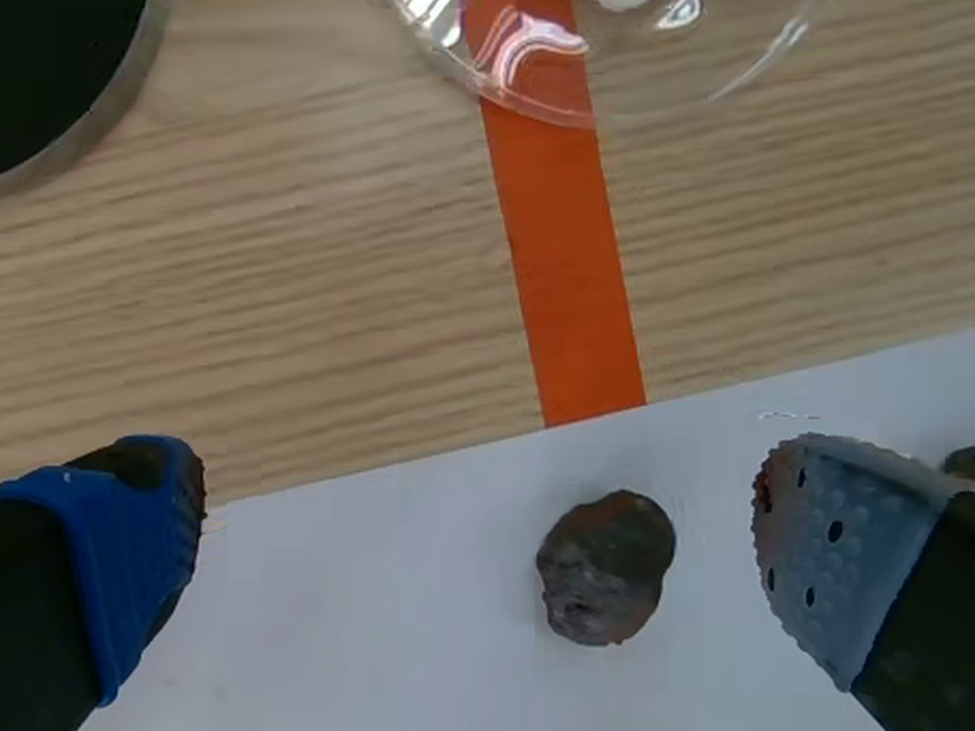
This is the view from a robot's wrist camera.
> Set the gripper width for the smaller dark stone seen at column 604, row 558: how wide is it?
0.023 metres
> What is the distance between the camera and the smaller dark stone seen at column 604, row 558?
0.151 metres
